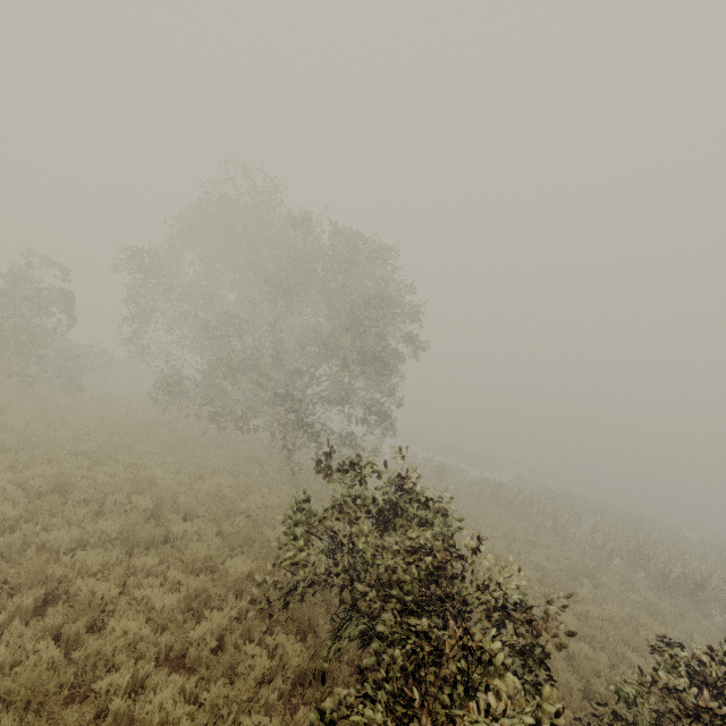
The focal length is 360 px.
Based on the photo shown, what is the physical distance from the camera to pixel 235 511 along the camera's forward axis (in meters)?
11.1

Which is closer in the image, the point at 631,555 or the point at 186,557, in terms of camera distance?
the point at 186,557

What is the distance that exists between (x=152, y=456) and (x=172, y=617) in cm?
874

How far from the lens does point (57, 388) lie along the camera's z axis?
19.6 metres

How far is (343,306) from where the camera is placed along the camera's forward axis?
54.5 ft

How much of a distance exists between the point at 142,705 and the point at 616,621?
12848mm

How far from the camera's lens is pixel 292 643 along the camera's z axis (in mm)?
5863

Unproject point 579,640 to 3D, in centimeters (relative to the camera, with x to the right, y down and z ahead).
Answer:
(540, 693, 907)

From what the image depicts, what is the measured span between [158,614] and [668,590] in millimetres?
20598

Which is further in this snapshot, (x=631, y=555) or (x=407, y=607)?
(x=631, y=555)

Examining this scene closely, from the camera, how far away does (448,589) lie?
490cm

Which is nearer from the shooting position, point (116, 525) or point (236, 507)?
point (116, 525)

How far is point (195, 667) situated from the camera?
18.0ft

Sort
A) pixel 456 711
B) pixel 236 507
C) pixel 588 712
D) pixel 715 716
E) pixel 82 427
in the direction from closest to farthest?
pixel 456 711, pixel 715 716, pixel 588 712, pixel 236 507, pixel 82 427

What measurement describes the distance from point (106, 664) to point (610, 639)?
37.8 ft

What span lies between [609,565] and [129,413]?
25.4m

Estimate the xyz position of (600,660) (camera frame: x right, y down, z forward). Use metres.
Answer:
(5.37, 6.73, 8.20)

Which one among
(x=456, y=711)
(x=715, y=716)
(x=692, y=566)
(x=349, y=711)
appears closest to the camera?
(x=456, y=711)

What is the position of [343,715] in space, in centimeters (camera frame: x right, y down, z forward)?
(-19, 330, 340)

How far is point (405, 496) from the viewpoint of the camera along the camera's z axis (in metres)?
6.45

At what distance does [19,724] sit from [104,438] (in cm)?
1139

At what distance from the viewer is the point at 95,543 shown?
7.39 meters

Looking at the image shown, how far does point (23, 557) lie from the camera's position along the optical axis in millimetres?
6387
